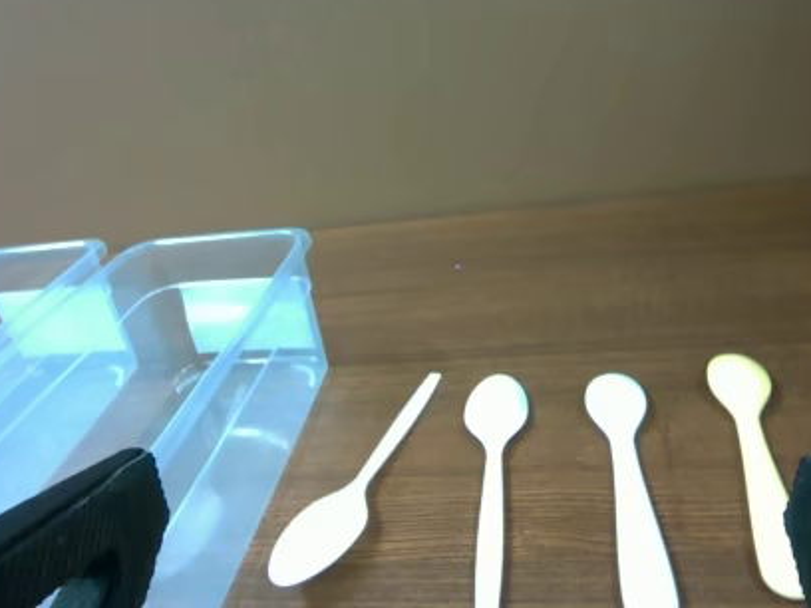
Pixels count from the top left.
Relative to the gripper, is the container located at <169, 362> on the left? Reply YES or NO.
YES
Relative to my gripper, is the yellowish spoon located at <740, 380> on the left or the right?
right
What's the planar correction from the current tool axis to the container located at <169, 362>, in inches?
left: 8.7 in / down: 7.6 in
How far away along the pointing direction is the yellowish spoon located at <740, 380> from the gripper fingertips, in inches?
around 9.1 in
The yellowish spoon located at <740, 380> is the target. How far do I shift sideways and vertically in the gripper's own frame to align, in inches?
right: 5.9 in / down: 5.9 in
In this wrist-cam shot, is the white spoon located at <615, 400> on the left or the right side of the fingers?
right
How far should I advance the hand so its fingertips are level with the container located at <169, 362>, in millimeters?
around 310 mm
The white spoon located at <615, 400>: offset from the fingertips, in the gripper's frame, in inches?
right: 3.1 in / down: 6.4 in / forward: 9.0 in
